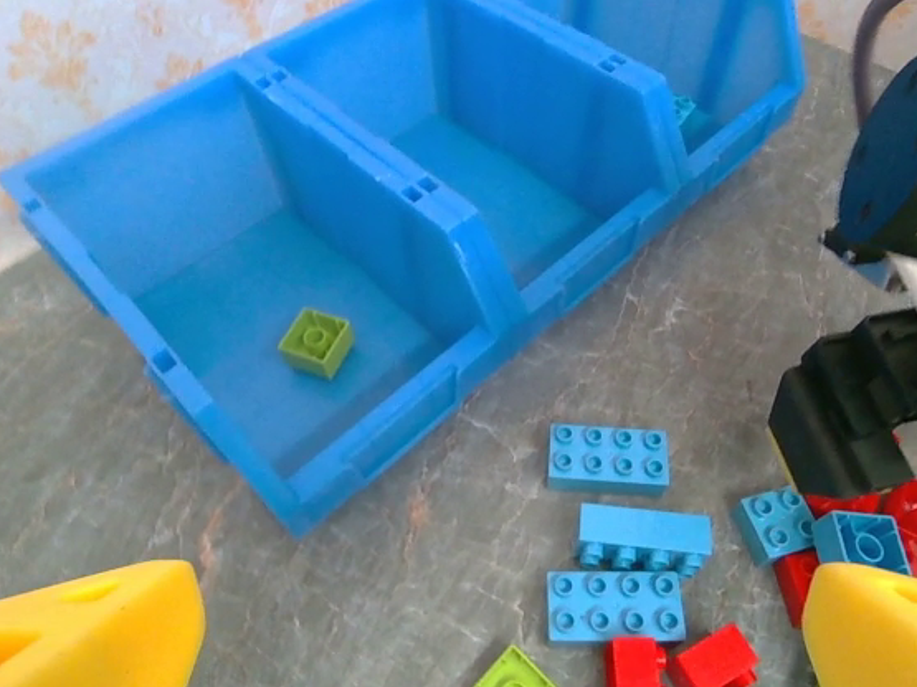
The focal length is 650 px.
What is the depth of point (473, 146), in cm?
51.4
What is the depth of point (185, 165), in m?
0.405
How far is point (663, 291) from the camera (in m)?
0.436
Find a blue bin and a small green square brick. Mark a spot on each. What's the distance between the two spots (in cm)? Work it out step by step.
Blue bin: pixel (587, 65), depth ≈ 39.0 cm
Small green square brick: pixel (319, 341), depth ≈ 39.7 cm
Offset in the image plane ≈ 23.3 cm
Depth offset = 39.7 - 39.0 = 0.7 cm
Total distance = √(offset in the image plane² + depth offset²) = √(23.3² + 0.7²) = 23.3 cm
